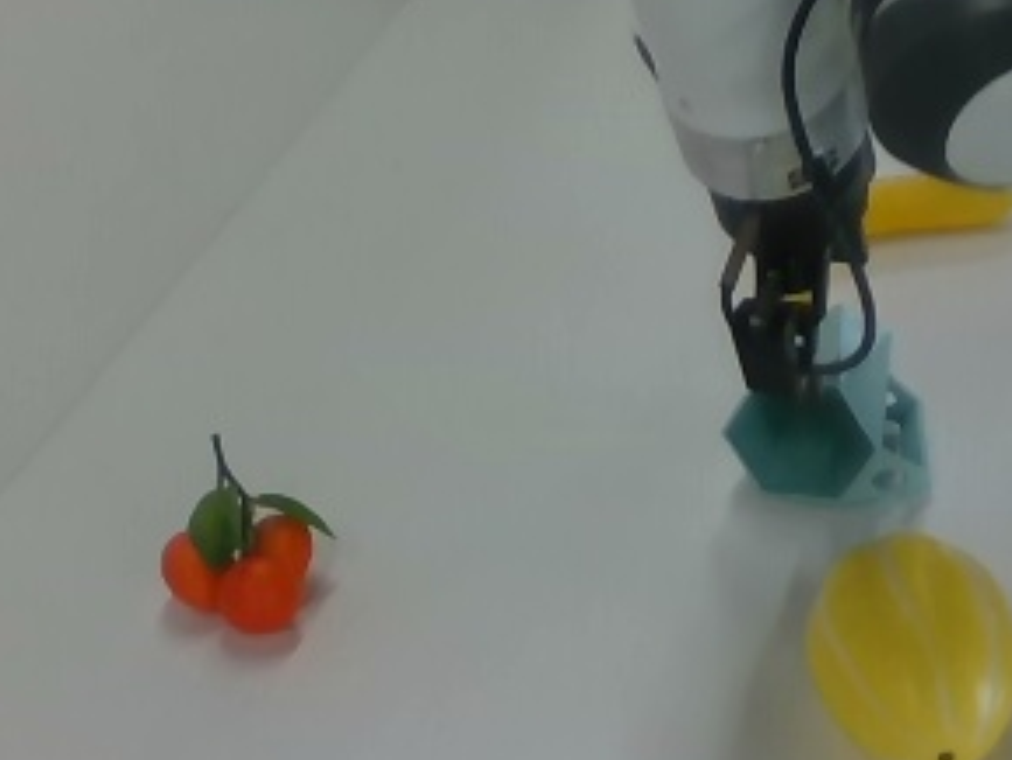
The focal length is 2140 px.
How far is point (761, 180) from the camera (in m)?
0.949
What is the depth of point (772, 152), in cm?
93.0
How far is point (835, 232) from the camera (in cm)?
99.9
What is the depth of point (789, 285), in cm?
102.3
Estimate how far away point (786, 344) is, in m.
1.020
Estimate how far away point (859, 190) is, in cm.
99.6
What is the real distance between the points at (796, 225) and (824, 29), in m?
0.120
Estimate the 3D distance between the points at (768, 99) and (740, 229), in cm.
10.6
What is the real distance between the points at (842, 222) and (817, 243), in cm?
1.5
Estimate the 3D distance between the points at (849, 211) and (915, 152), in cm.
16.3
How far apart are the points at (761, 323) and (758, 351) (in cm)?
2.3
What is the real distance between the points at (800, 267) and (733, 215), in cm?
5.0
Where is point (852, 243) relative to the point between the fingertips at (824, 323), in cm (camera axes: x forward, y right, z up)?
-0.1, 1.5, 4.2
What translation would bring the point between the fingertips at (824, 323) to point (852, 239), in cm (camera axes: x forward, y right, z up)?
-0.4, 1.4, 4.4
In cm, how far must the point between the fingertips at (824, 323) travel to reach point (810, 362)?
6.8
